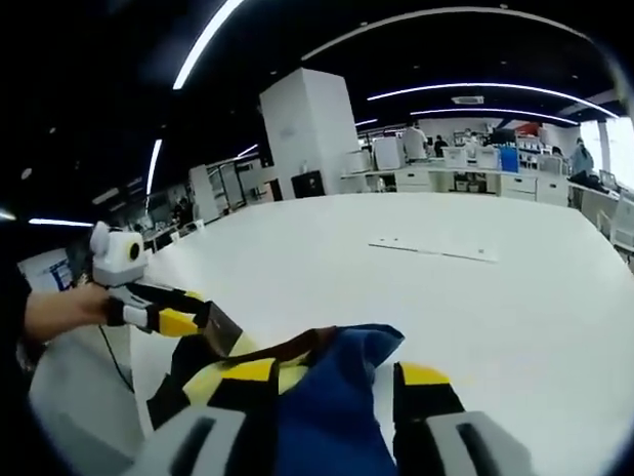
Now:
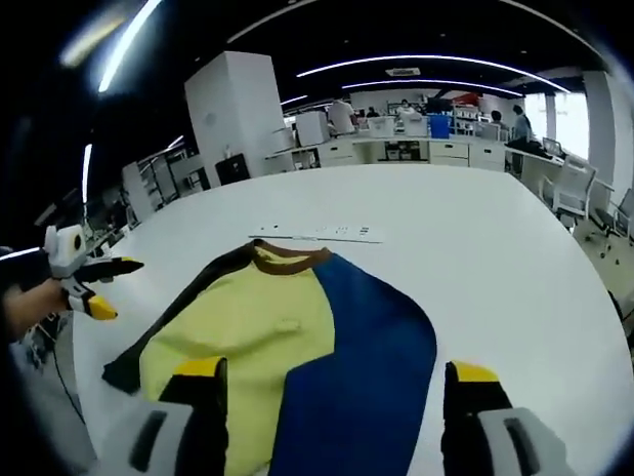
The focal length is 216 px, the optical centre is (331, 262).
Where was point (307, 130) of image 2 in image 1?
[385, 155]
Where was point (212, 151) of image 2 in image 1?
[288, 164]
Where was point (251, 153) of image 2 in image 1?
[327, 171]
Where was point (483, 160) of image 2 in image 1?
[549, 195]
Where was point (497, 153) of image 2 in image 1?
[561, 188]
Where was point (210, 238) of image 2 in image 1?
[318, 242]
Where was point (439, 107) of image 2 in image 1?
[503, 137]
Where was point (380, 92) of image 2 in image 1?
[446, 120]
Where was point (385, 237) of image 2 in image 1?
[497, 259]
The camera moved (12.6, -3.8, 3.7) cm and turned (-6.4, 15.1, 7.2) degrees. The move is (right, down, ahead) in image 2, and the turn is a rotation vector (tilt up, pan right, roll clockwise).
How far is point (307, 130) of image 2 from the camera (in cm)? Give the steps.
Same point in image 1: (385, 155)
Lens distortion: too large to triangulate
Depth by eye ≈ 201.7 cm
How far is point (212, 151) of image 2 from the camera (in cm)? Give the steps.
Same point in image 1: (288, 164)
Lens distortion: too large to triangulate
Depth by eye ≈ 239.2 cm
